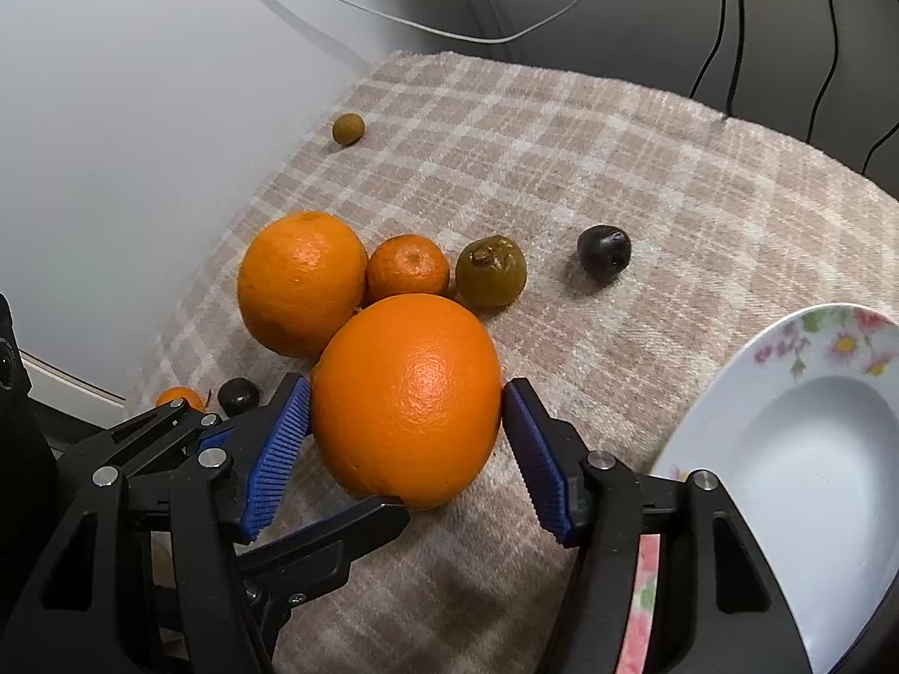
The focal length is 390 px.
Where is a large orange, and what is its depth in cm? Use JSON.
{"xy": [406, 395], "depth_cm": 10.2}
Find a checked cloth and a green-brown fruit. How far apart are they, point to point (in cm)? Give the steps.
Checked cloth: at (618, 191), depth: about 17.3 cm
Green-brown fruit: at (491, 271), depth: about 16.0 cm
Offset across the image: about 8.5 cm
Depth offset = 17.3 - 16.0 = 1.3 cm
Distance = sqrt(offset across the image^2 + depth offset^2) = sqrt(8.5^2 + 1.3^2) = 8.6 cm
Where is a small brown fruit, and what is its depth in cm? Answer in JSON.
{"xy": [348, 129], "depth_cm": 29.0}
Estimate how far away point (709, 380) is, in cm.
11.4
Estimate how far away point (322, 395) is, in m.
0.113
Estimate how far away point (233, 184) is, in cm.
32.0
